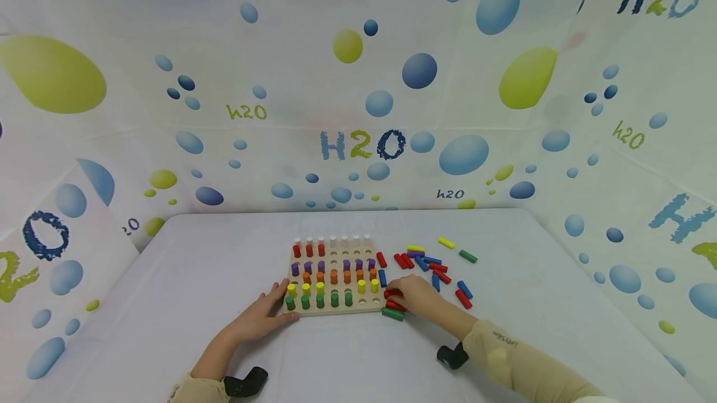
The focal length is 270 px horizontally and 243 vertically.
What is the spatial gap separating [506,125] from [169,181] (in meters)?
0.83

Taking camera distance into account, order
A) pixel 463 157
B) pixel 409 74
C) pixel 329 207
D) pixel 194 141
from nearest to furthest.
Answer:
pixel 409 74
pixel 194 141
pixel 463 157
pixel 329 207

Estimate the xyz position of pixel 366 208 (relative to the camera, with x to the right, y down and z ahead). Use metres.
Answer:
(0.000, 0.025, 0.780)

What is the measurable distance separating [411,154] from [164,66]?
0.53 meters

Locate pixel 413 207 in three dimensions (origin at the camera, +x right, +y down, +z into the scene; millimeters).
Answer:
(139, 24, 793)

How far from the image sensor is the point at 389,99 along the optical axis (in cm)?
55.6

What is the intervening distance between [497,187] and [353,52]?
552 millimetres

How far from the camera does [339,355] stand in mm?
440

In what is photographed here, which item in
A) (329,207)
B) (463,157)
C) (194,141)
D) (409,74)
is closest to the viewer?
(409,74)

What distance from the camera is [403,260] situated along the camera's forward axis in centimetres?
61.2

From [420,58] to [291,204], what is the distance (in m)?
0.51

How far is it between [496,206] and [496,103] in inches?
14.67

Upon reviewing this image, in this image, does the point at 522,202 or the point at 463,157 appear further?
the point at 522,202

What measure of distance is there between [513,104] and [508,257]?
1.280 feet

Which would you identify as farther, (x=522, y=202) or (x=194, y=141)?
(x=522, y=202)

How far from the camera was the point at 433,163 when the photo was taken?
68.8cm

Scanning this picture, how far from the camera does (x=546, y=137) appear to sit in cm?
66.9

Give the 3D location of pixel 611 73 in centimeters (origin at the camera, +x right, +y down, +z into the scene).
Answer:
(49.7, -28.6, 54.3)

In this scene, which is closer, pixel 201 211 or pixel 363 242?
pixel 363 242

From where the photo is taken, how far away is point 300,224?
0.69 meters

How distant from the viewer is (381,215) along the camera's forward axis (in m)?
0.76

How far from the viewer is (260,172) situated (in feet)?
2.19

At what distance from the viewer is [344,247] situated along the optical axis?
620 millimetres
